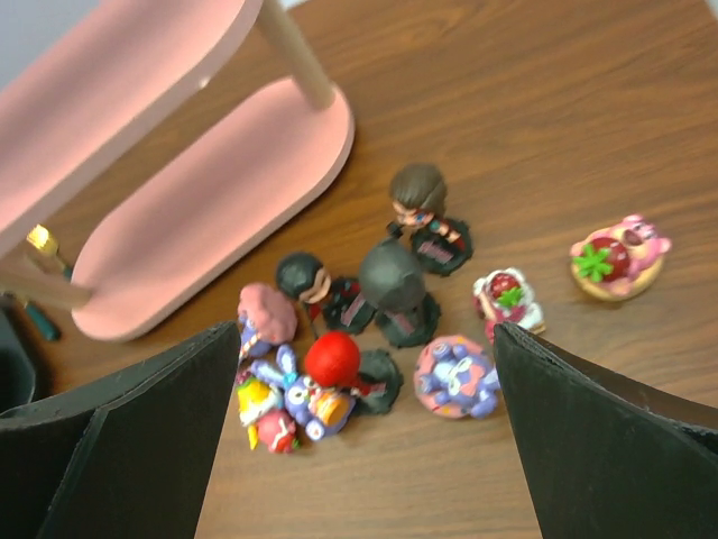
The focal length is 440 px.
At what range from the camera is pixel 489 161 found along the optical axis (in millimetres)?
407

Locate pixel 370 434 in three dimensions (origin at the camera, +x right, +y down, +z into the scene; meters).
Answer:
(0.002, 0.128, 0.358)

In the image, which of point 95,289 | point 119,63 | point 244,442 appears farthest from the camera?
point 95,289

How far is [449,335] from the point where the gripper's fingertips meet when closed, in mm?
226

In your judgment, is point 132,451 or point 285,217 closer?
point 132,451

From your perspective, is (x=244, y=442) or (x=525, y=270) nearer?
(x=525, y=270)

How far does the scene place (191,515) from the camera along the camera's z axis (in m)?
0.111

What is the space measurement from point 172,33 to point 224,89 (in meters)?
0.292

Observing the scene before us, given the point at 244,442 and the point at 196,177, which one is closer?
the point at 244,442

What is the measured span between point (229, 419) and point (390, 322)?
17.9 cm

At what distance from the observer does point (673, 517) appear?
0.211 feet

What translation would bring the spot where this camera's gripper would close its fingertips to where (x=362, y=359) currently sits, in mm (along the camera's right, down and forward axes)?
(-3, 54, 232)

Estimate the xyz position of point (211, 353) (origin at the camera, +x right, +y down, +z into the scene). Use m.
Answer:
(-0.044, 0.021, 0.123)

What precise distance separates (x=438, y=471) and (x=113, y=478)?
29.3 centimetres

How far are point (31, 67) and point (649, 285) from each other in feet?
1.783

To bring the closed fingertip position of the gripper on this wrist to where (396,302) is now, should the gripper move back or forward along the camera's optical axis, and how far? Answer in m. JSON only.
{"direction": "forward", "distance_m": 0.153}

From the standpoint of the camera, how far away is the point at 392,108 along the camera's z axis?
1.553 feet

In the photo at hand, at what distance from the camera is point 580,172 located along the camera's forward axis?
0.371 meters

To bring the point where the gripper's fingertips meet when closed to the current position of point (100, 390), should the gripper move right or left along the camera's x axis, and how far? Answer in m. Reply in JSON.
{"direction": "left", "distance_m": 0.052}

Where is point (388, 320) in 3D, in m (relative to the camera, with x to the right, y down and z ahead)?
(0.018, 0.038, 0.383)

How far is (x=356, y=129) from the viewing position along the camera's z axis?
0.481 m

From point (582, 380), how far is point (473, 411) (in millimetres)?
201

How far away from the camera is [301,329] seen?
0.417 m

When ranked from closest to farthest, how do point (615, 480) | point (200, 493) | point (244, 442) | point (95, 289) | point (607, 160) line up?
1. point (615, 480)
2. point (200, 493)
3. point (607, 160)
4. point (244, 442)
5. point (95, 289)

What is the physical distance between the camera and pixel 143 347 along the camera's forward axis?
484 millimetres

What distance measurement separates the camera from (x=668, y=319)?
30.9 centimetres

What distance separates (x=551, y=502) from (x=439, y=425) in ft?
0.812
